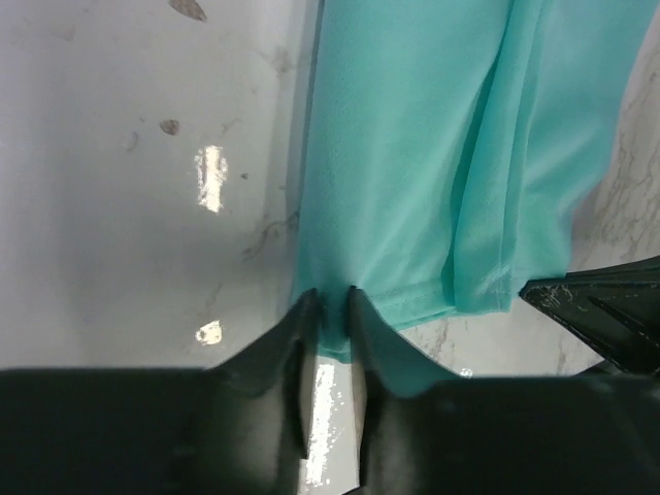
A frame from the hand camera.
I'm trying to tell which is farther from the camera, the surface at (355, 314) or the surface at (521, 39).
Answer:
The surface at (521, 39) is further.
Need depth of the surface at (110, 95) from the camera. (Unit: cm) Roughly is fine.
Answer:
The depth is 11 centimeters.
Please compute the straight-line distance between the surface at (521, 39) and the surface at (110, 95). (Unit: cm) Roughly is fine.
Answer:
Close to 17 centimeters.
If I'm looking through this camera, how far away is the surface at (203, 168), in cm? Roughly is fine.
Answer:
Somewhere near 13 centimeters.
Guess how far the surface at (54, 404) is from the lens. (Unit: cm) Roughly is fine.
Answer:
Around 3 centimeters.
